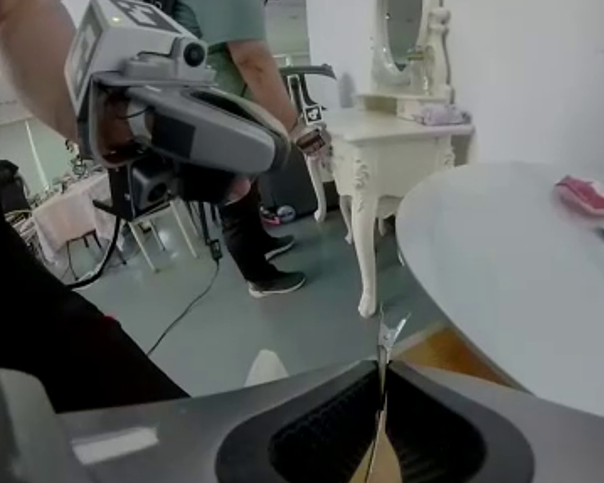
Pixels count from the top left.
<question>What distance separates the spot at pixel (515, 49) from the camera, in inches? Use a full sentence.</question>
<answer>The range from the camera to the spot at pixel (515, 49) is 17.6 inches.</answer>
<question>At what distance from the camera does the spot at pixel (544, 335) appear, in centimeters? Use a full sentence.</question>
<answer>Along the camera's viewing axis, the spot at pixel (544, 335) is 10.2 centimeters out.</answer>
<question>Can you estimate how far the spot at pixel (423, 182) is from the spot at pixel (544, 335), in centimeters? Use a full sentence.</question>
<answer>The actual distance between the spot at pixel (544, 335) and the spot at pixel (423, 182) is close to 28.4 centimeters.</answer>
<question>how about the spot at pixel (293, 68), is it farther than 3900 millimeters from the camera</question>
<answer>No</answer>
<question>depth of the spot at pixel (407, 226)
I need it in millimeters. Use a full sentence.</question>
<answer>The z-distance from the camera to the spot at pixel (407, 226) is 249 millimeters.</answer>
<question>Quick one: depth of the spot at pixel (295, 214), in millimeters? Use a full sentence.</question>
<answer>Along the camera's viewing axis, the spot at pixel (295, 214) is 2127 millimeters out.</answer>
